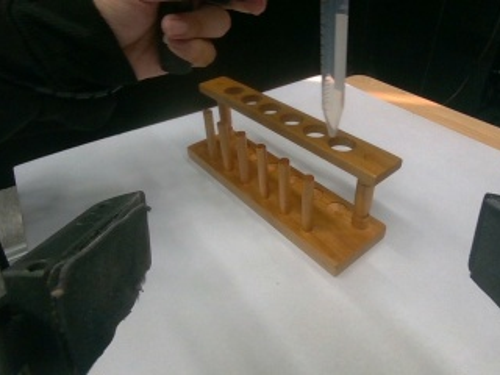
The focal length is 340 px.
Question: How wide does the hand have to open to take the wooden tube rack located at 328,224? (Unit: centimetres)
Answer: 10 centimetres

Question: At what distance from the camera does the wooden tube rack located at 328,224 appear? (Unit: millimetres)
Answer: 304 millimetres

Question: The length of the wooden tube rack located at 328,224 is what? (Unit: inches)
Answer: 8 inches

